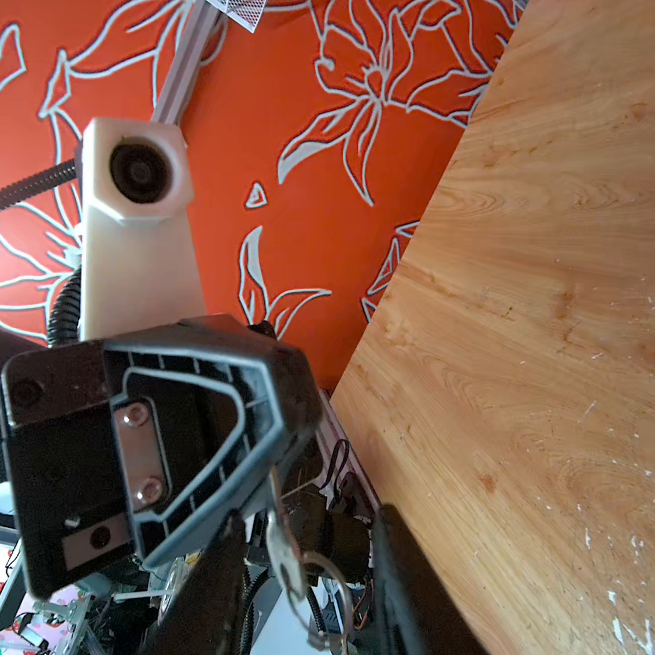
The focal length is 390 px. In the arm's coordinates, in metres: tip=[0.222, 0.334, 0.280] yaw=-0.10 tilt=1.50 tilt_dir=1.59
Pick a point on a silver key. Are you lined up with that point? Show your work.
Silver key: at (282, 538)
Going straight down, the gripper lands at: (308, 525)
Gap right in the picture ≈ -0.001 m
Gap up in the picture ≈ -0.004 m
Picture right, in the arm's axes = (cos(yaw), sin(yaw)) = (cos(-0.10), sin(-0.10)) = (0.995, -0.100)
Picture up, in the arm's axes = (-sin(yaw), cos(yaw)) = (0.100, 0.995)
Move = gap right · picture right + gap up · picture up = -0.001 · (0.995, -0.100) + (-0.004) · (0.100, 0.995) = (-0.001, -0.004) m
Target = tip + move = (0.222, 0.334) + (-0.001, -0.004) = (0.221, 0.330) m
Length of the move = √((-0.001)² + (-0.004)²) = 0.004 m
Lined up (within 0.02 m)? 0.004 < 0.02, so yes
